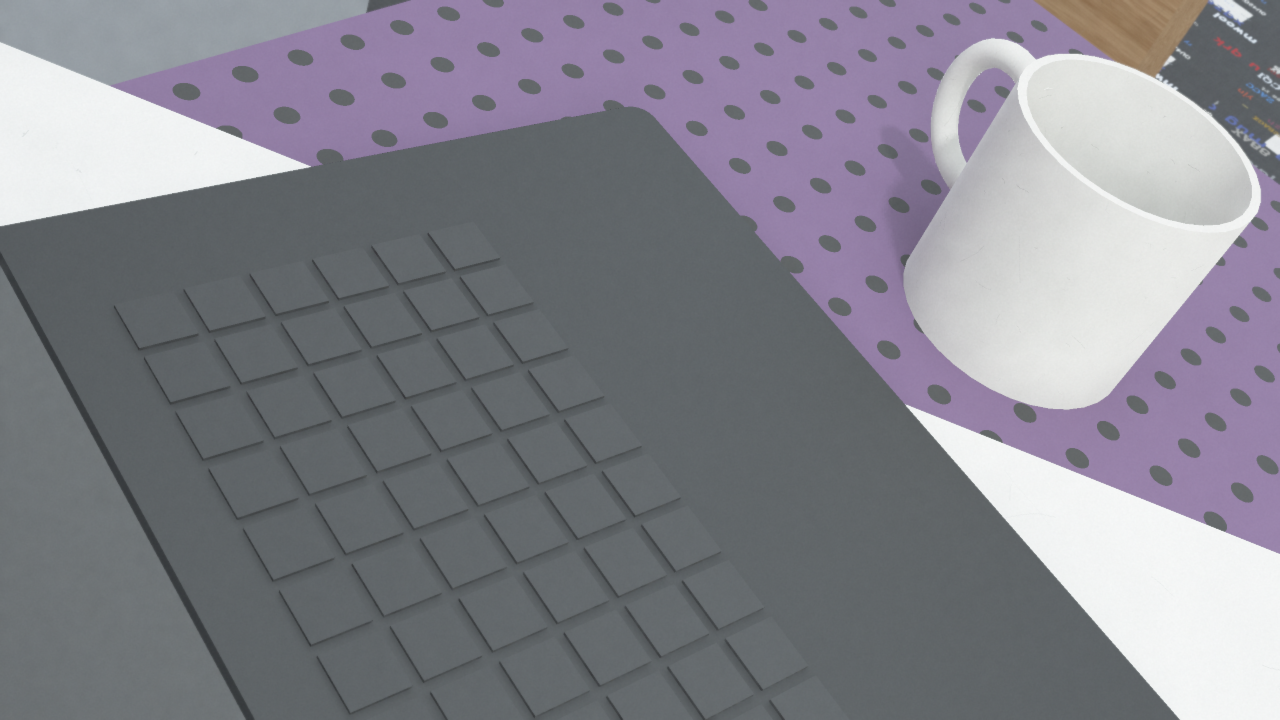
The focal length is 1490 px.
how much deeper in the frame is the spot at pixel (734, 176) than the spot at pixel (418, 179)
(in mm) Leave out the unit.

73

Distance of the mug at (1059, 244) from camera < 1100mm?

yes

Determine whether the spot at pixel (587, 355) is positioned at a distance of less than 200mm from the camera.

no

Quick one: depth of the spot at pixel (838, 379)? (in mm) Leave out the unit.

456

